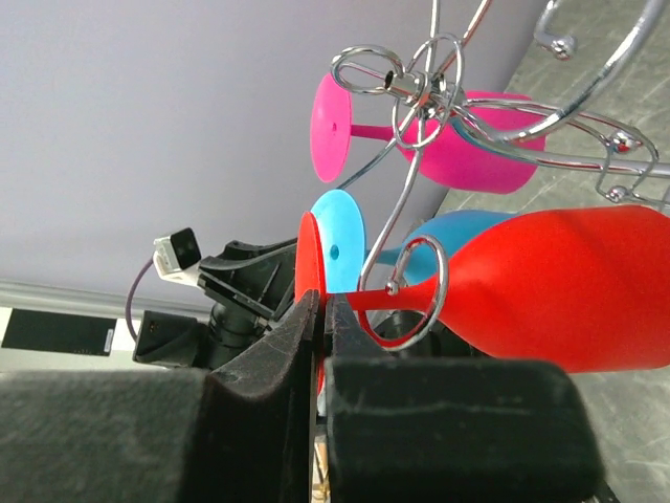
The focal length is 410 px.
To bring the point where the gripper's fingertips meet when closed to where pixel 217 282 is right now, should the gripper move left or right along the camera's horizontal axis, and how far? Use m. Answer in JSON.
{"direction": "left", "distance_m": 0.127}

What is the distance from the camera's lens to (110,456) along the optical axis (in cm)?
3.0

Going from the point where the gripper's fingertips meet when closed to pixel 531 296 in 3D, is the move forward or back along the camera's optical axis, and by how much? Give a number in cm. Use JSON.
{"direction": "forward", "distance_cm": 2.1}

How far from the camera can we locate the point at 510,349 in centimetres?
18.0

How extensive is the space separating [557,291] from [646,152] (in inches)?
13.71

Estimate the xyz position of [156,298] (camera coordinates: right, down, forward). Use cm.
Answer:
(-35.8, 9.5, 78.6)

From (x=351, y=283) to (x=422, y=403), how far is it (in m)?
0.190

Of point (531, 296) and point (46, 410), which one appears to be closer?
point (46, 410)

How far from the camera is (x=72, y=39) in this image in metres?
0.520

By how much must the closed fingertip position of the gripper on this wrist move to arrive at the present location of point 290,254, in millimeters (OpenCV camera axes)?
(-49, -11, 260)

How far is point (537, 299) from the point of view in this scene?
16.9cm

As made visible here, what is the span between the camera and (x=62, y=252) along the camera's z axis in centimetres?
69.5

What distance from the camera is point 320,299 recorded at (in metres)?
0.138

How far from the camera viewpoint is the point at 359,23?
574 mm

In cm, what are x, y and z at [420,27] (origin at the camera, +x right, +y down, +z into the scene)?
(11.2, -31.9, 59.2)

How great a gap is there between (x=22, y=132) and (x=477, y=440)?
2.414 feet

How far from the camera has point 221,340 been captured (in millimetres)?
456

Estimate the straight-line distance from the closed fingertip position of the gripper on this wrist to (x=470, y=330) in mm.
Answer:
72

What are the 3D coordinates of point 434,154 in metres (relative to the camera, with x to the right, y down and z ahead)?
(0.070, -0.072, 0.313)

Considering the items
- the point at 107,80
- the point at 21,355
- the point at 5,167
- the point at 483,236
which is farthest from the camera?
the point at 21,355

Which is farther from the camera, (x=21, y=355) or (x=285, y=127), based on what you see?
(x=21, y=355)

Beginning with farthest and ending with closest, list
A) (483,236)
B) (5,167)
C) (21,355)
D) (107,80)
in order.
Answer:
(21,355) > (5,167) > (107,80) > (483,236)

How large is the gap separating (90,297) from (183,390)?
0.843 metres

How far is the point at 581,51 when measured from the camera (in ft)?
1.672

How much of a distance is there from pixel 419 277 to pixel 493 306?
0.325ft

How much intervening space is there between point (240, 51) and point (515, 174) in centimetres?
42.4

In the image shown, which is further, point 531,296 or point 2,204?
point 2,204
